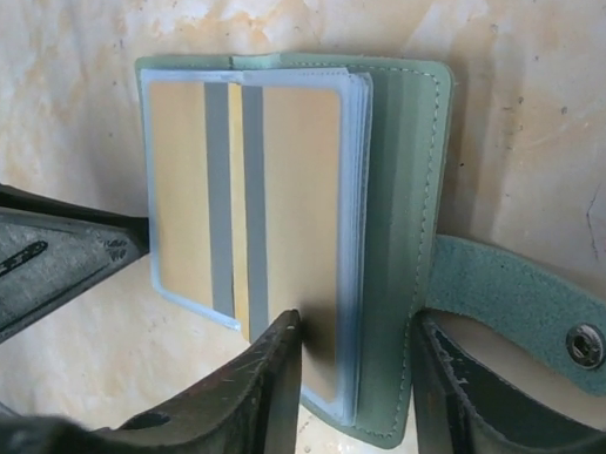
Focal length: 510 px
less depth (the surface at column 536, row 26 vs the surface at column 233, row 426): surface at column 233, row 426
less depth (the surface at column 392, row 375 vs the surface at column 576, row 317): surface at column 576, row 317
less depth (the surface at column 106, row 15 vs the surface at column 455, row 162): surface at column 455, row 162
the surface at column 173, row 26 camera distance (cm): 21.4
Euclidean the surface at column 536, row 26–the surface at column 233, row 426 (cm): 10.5
